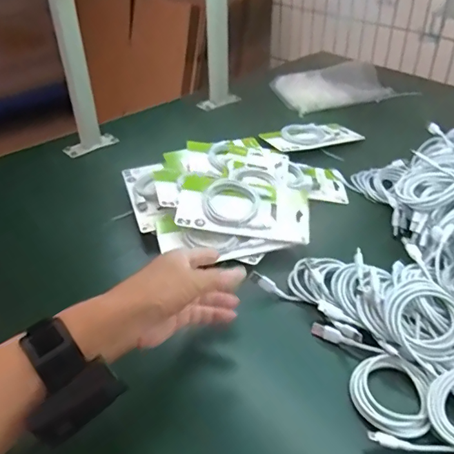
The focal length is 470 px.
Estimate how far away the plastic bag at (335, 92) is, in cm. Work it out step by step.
Edge pixels: (270, 82), (418, 93)
True size ≈ 31.8 cm
Apparent size = √((418 − 270)² + (93 − 82)²) = 148 px
Depth = focal length × true size / apparent size = 470 × 31.8 / 148 = 101.0 cm
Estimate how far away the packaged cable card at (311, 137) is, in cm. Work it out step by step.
Edge pixels: (264, 141), (355, 131)
True size ≈ 17.6 cm
Apparent size = √((355 − 264)² + (141 − 131)²) = 92 px
Depth = focal length × true size / apparent size = 470 × 17.6 / 92 = 89.9 cm
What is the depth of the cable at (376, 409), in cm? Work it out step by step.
Edge pixels: (388, 354), (388, 433)
True size ≈ 7.7 cm
Apparent size = 433 − 354 = 79 px
Depth = focal length × true size / apparent size = 470 × 7.7 / 79 = 45.8 cm
